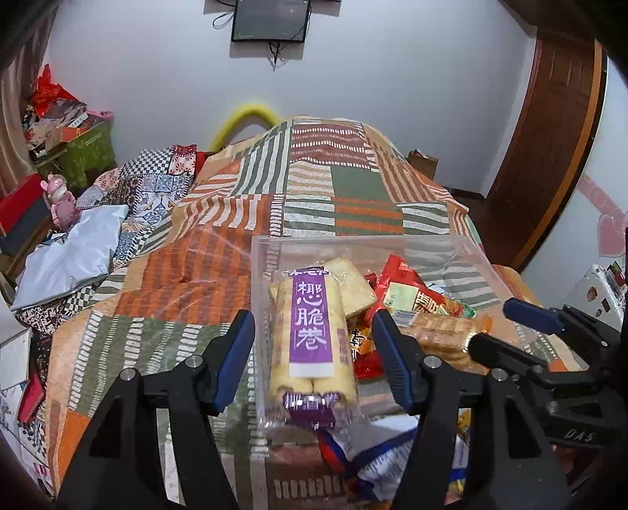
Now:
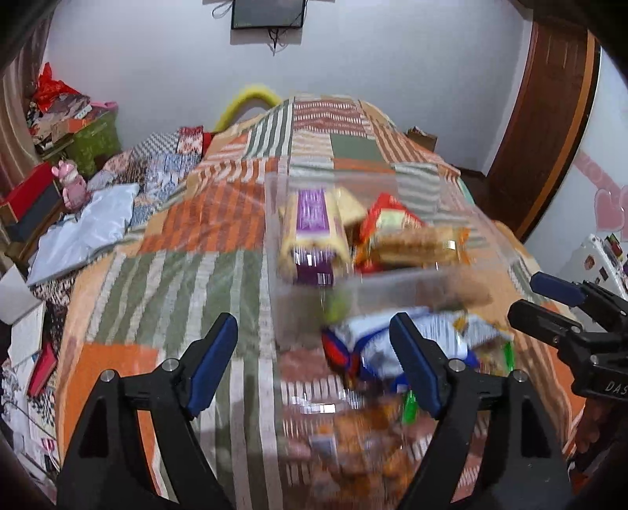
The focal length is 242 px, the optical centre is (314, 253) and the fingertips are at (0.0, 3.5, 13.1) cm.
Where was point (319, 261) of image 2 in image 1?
[318, 405]
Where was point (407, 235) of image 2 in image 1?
[421, 330]
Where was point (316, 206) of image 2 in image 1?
[315, 304]
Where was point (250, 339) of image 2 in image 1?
[239, 435]
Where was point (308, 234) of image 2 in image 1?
[305, 366]
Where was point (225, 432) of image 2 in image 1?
out of view
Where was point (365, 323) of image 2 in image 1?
[366, 436]
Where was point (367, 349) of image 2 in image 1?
[367, 470]
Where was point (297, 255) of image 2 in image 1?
[291, 400]
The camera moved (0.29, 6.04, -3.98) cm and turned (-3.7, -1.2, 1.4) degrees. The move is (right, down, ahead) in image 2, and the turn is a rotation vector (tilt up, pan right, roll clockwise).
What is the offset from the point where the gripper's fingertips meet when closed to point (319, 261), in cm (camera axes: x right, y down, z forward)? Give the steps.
Same point in image 1: (318, 405)
Lens distortion: too large to triangulate
Depth by eye ≈ 13.9 cm
Right of the camera = (x - centre x) * depth / focal length = (319 - 314) * 13.9 / 242 = 0.3 cm
Down from the camera = (y - centre y) * depth / focal length = (261 - 253) * 13.9 / 242 = 0.5 cm
Offset = (right, down, depth) - fingertips = (0.3, 0.5, 13.9) - (0.0, 3.5, 13.1) = (0.3, -3.0, 0.8) cm
Between the fingers? no
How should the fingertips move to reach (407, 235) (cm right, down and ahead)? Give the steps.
Same point in image 1: (421, 330)
Lens distortion: too large to triangulate
Depth by eye ≈ 19.7 cm
Right of the camera ≈ 8.0 cm
Down from the camera ≈ -1.5 cm
Offset = (right, down, depth) - fingertips = (8.0, -1.5, 19.7) - (0.0, 3.5, 13.1) = (8.0, -5.0, 6.6) cm
Between the fingers? no
